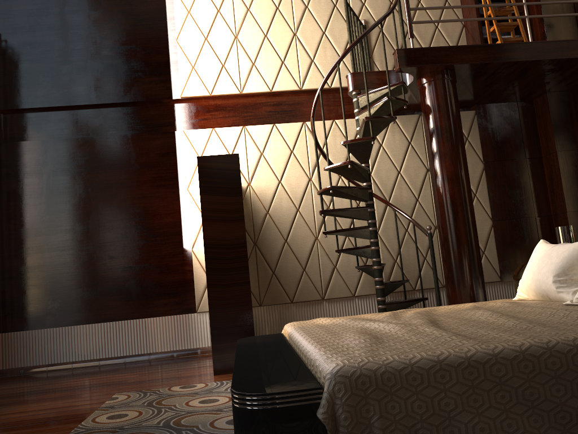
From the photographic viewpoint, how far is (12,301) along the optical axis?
458 centimetres

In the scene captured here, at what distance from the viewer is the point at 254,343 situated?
2297 millimetres

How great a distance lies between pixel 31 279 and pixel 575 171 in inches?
209

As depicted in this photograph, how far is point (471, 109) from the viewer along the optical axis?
5.27m

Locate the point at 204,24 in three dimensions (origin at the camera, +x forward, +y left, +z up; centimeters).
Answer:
(505, 86, 195)

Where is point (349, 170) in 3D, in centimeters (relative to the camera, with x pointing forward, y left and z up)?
(418, -50, 39)

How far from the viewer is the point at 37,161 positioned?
476 cm

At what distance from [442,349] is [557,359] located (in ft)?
0.95

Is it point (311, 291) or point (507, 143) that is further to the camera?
point (507, 143)

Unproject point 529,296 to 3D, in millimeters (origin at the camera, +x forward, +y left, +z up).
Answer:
(2418, -1160, -383)

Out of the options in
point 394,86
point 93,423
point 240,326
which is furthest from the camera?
point 394,86

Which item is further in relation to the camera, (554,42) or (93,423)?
(554,42)

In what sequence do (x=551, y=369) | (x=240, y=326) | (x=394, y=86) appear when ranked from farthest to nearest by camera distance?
1. (x=394, y=86)
2. (x=240, y=326)
3. (x=551, y=369)

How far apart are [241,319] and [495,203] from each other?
118 inches

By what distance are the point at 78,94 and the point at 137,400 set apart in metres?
3.24

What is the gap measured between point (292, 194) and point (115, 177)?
171cm

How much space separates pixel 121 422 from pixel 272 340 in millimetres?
826

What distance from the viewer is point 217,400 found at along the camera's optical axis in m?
2.65

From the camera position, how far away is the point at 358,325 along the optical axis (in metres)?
2.11

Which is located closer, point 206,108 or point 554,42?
point 554,42

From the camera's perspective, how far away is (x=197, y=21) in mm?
5050

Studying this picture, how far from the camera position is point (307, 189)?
4927 millimetres

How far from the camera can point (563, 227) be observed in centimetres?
302
